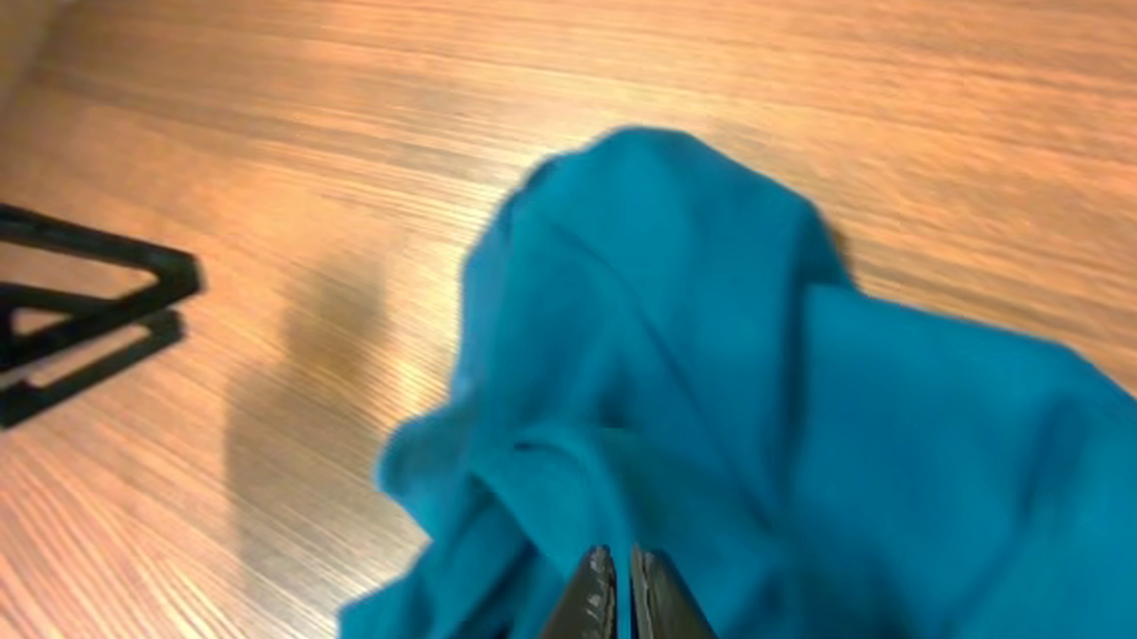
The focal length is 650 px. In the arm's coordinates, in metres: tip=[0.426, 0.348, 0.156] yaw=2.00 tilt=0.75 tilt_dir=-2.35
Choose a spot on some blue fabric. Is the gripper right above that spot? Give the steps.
Blue fabric: pixel (939, 521)
Where the gripper would land: (760, 544)
Gap right in the picture ≈ 0.055 m
Gap up in the picture ≈ 0.007 m
Picture right, in the arm's axes = (cos(yaw), sin(yaw)) = (cos(2.00), sin(2.00)) = (-0.416, 0.909)
Picture up, in the arm's axes = (-sin(yaw), cos(yaw)) = (-0.909, -0.416)
Move = gap right × picture right + gap up × picture up = 0.055 × (-0.416, 0.909) + 0.007 × (-0.909, -0.416) = (-0.029, 0.047) m
Target = tip + move = (0.426, 0.348) + (-0.029, 0.047) = (0.397, 0.395) m
Distance to move = √((-0.029)² + 0.047²) = 0.055 m
Lined up (within 0.02 m)? 0.055 ≥ 0.02, so no
